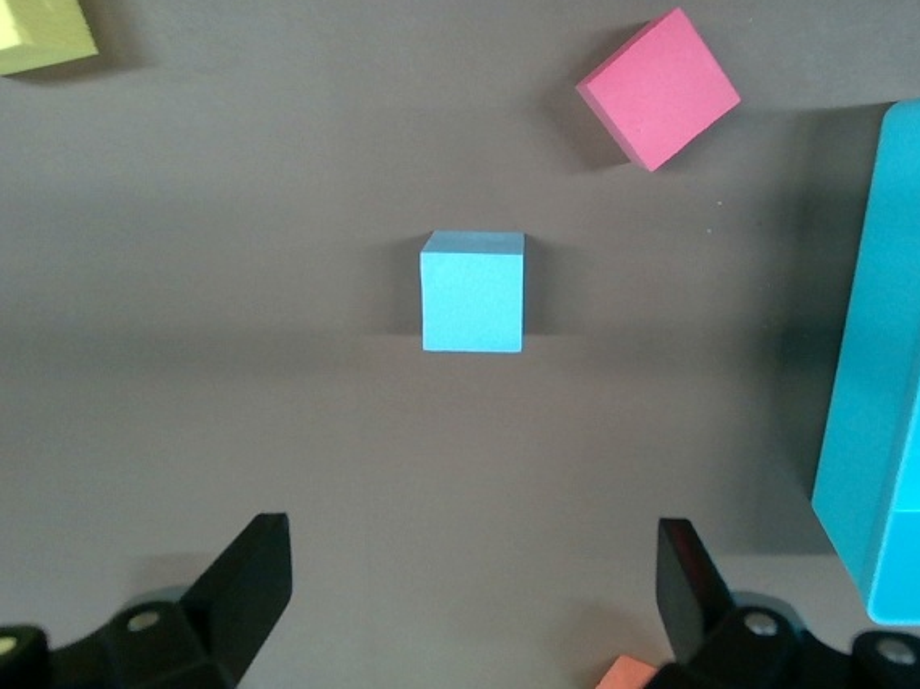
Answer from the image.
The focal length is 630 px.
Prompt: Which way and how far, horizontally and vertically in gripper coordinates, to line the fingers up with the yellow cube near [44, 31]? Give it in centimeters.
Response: Left 23.7cm, up 18.3cm

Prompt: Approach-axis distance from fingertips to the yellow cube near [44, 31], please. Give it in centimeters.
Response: 18.5cm

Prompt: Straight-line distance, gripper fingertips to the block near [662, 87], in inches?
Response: 10.1in

